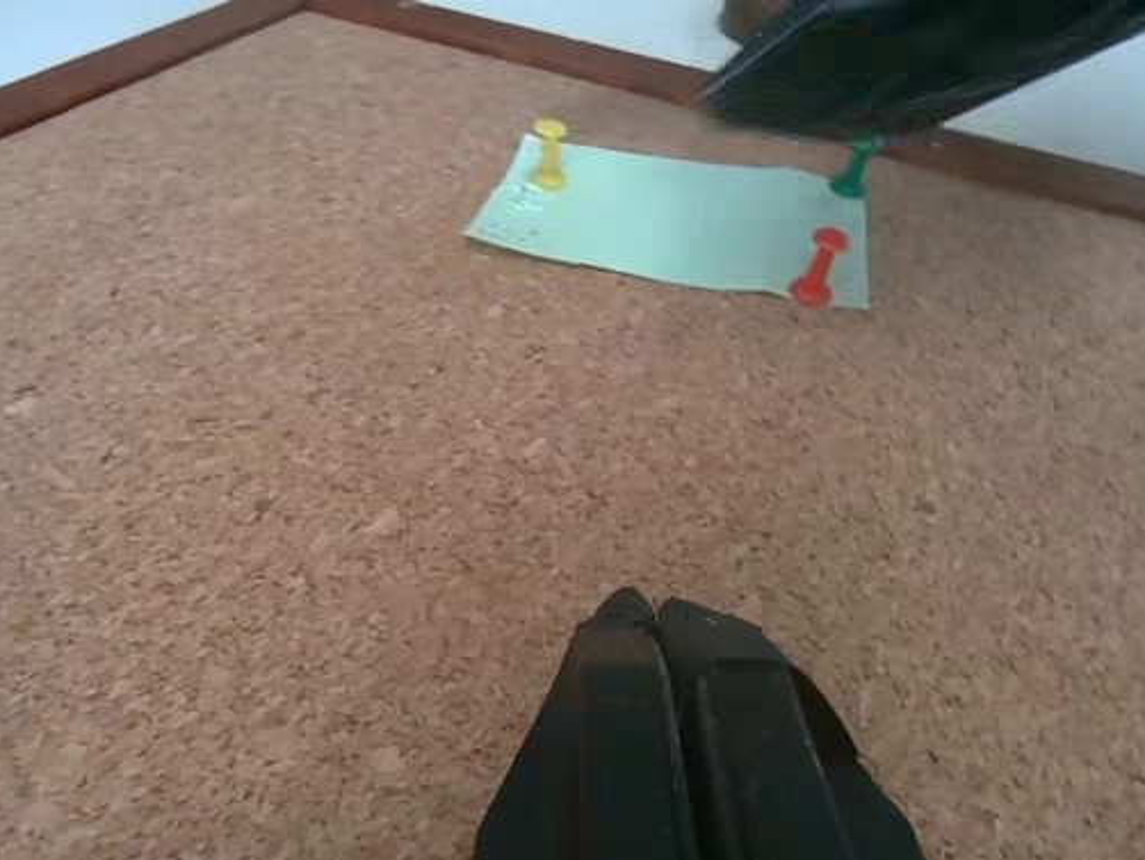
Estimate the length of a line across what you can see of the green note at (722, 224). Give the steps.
Actual size ≈ 7.5 cm
Edges: (492, 193), (865, 244)
Size in the image = sqrt((865 - 492)^2 + (244 - 193)^2) = 376 px
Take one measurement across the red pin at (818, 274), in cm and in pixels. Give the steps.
Actual size ≈ 1.3 cm
Edges: (805, 302), (840, 230)
Size in the image = sqrt((840 - 805)^2 + (302 - 230)^2) = 80 px
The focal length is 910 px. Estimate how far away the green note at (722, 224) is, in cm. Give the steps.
Depth = focal length * actual size / size in the image = 910 * 7.5 / 376 = 18.2 cm
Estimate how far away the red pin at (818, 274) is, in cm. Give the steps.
Depth = focal length * actual size / size in the image = 910 * 1.3 / 80 = 14.8 cm
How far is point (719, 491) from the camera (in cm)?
12.8
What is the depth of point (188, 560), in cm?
11.5
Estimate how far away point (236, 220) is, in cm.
17.3
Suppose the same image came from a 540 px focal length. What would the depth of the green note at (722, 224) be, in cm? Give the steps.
Depth = focal length * actual size / size in the image = 540 * 7.5 / 376 = 10.8 cm
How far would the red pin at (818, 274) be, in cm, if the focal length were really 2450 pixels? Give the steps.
Depth = focal length * actual size / size in the image = 2450 * 1.3 / 80 = 39.8 cm
